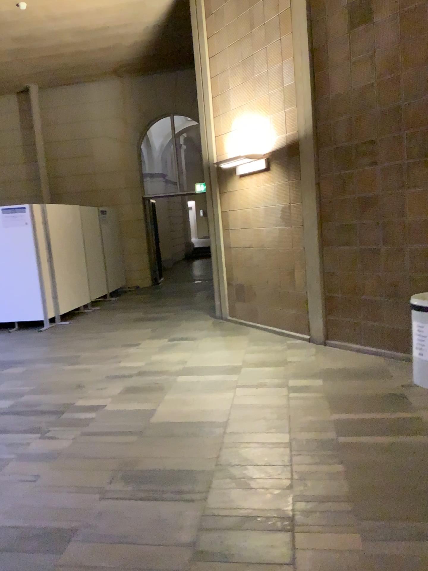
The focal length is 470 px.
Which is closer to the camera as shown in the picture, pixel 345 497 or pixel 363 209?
pixel 345 497

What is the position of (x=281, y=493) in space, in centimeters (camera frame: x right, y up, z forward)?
(36, -113, 251)

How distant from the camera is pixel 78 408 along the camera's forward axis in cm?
389

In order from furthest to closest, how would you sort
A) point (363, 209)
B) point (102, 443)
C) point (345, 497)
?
point (363, 209) > point (102, 443) > point (345, 497)

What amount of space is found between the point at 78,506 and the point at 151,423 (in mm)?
1016

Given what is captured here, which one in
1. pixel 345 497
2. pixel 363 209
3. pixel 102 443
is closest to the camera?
pixel 345 497

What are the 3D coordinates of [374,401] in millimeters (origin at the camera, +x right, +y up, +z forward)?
(1221, -924, 3578)

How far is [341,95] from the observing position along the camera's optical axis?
15.2 feet

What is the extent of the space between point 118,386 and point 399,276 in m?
2.80

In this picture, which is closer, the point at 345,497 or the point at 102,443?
the point at 345,497

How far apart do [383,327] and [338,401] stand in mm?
1287

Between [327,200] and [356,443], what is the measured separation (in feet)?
8.85

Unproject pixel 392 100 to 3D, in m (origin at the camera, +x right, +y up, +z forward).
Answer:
(1.60, 1.59, 4.22)

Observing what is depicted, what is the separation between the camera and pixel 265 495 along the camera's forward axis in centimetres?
250

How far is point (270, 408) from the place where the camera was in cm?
363

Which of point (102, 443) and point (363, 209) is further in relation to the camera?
point (363, 209)

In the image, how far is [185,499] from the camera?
8.25ft

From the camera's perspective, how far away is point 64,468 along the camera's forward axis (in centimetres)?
292

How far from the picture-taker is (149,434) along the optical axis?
130 inches

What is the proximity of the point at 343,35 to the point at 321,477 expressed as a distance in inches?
157

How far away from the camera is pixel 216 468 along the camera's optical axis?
2.81 m

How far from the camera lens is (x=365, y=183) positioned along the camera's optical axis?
14.9ft

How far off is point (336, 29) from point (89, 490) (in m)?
4.51
